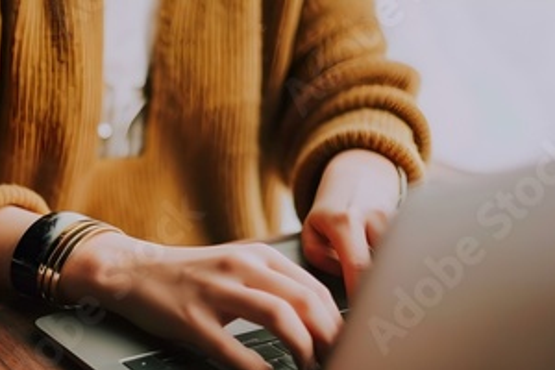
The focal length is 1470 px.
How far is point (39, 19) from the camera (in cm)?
113.8
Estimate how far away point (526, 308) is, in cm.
68.7
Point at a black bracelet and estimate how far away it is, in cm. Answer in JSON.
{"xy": [37, 250], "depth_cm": 87.2}
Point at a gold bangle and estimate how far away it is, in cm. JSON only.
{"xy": [63, 254], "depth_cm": 85.9}
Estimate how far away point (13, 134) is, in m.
1.163
